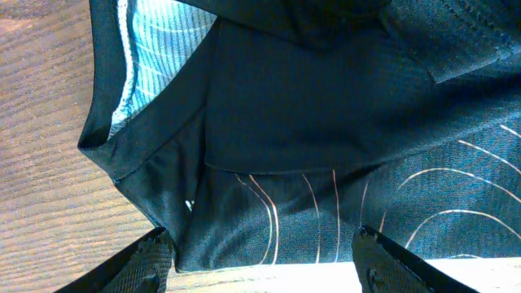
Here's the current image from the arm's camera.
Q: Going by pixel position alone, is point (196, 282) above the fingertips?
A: No.
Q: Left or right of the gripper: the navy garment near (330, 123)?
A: Easy: right.
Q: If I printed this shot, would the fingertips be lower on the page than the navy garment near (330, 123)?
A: Yes.
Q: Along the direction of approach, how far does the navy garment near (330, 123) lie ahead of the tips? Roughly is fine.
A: 0.02 metres or so.
